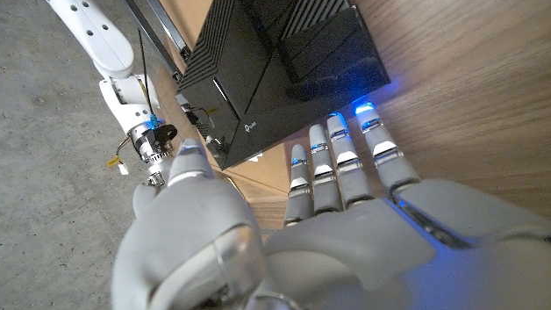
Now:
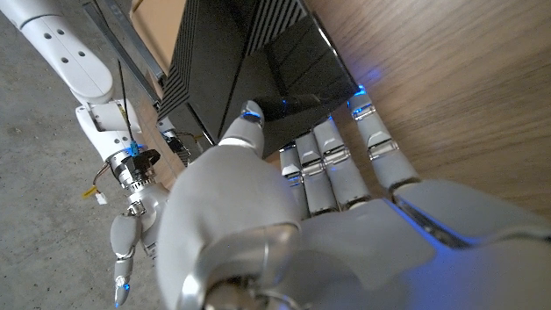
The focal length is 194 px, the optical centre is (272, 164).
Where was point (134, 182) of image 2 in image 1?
[154, 154]
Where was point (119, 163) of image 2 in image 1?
[140, 136]
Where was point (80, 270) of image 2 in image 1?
[100, 235]
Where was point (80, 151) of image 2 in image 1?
[98, 124]
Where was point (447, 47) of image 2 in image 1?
[476, 20]
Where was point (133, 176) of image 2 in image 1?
[153, 148]
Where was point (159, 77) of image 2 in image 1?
[181, 49]
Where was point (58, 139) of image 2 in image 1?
[78, 111]
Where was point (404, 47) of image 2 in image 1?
[431, 20]
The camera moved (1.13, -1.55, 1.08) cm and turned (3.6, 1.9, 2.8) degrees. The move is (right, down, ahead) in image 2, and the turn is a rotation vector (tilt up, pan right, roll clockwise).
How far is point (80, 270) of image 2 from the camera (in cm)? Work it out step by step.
In image 1: (100, 235)
Lens distortion: small, but non-square pixels can throw off triangulation
Depth by eye ≈ 59.2 cm
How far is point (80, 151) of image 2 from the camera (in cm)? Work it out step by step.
In image 1: (98, 124)
Lens distortion: small
With the camera's turn undone = (98, 124) rotated by (-3.6, -1.9, -2.8) degrees = (86, 144)
Shift in y = 144 - 151 = -7 px, too small to triangulate
Depth by eye ≈ 65.8 cm
